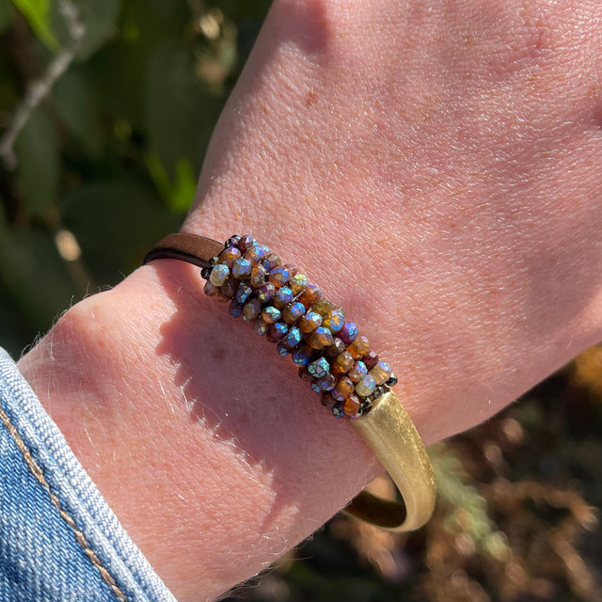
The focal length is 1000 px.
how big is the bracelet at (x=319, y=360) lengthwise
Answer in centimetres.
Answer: 6.8 cm.
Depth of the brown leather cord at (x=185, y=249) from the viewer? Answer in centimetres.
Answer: 18.7 cm.
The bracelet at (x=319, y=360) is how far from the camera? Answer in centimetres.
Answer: 18.0 cm.
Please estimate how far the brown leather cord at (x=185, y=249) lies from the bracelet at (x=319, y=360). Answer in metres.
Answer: 0.033 m.
